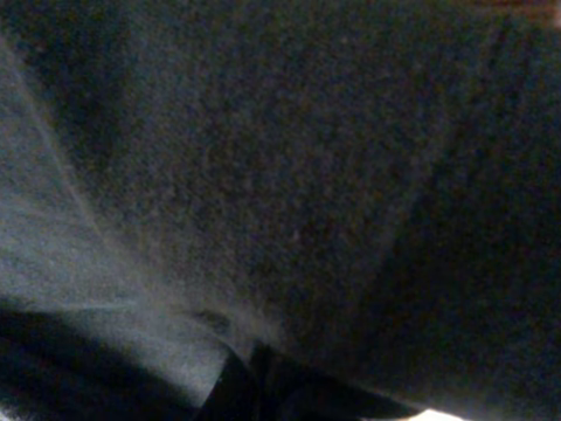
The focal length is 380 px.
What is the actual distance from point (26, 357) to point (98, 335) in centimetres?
2.8

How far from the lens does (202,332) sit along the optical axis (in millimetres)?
98

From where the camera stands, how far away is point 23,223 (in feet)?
0.30

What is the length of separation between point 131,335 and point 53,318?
2.4cm

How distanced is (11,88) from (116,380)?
0.282 feet

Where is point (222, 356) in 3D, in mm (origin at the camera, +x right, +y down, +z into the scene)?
(-15, 38, 100)

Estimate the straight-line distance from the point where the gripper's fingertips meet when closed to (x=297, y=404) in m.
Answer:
0.04

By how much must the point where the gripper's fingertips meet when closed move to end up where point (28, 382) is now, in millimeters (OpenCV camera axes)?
(-73, 16, 15)

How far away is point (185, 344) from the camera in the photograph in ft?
0.33

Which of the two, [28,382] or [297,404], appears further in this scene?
[28,382]

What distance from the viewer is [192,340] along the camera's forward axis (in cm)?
10.0

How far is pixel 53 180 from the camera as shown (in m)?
0.08

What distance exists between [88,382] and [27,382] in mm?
17

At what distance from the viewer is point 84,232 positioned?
3.48 inches

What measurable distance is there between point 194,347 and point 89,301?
31 millimetres

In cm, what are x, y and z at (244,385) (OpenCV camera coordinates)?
(-0.6, 3.0, 6.4)

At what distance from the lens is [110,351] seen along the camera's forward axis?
109mm

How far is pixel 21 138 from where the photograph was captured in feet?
0.26

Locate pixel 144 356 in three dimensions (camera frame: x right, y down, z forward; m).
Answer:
(-0.039, 0.041, 0.107)

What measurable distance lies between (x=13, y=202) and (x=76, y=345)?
4.7 cm

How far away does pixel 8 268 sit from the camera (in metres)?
0.10
